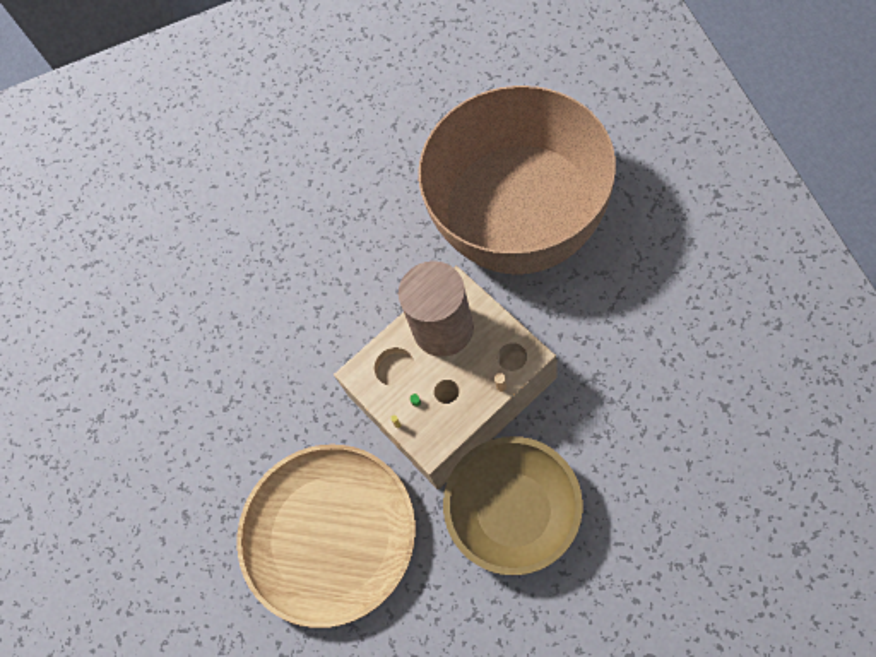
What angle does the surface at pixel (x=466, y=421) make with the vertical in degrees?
90 deg

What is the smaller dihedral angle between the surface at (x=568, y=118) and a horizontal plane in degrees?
81 deg

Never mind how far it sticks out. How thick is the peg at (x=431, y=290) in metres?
0.046 meters

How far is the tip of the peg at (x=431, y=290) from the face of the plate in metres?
0.065 meters

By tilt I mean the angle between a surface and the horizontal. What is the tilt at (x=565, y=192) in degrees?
0 deg

